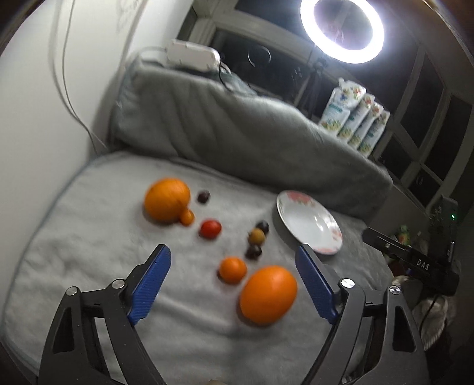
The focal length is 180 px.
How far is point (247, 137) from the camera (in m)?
0.359
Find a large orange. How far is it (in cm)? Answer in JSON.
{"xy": [269, 294], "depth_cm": 17.1}
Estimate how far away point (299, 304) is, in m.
0.224
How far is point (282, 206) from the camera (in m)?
0.383
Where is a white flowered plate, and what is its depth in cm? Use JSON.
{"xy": [303, 215], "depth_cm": 40.9}
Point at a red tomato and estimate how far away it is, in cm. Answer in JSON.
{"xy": [211, 227], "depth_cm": 26.5}
